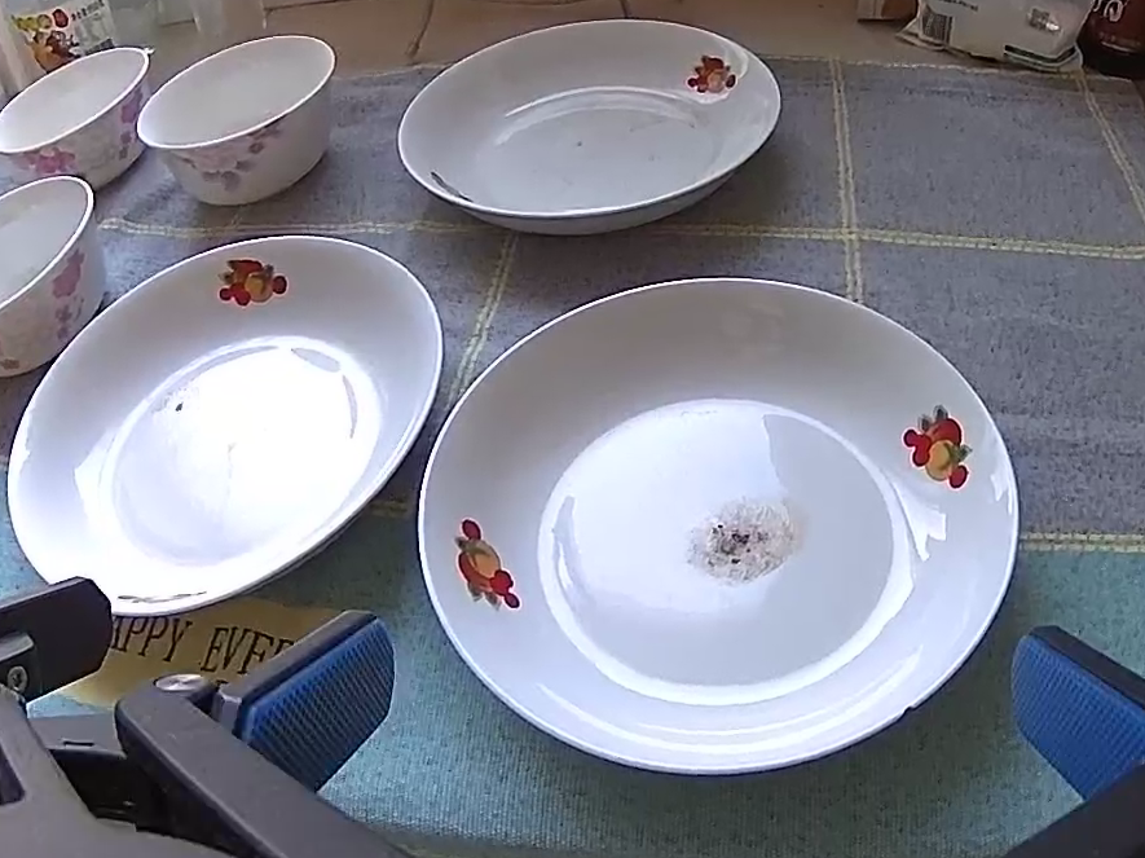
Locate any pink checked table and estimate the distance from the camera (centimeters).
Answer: Pink checked table not visible.
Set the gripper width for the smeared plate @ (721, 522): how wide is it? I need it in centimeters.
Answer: 17.6
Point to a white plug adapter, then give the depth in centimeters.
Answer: Not found.
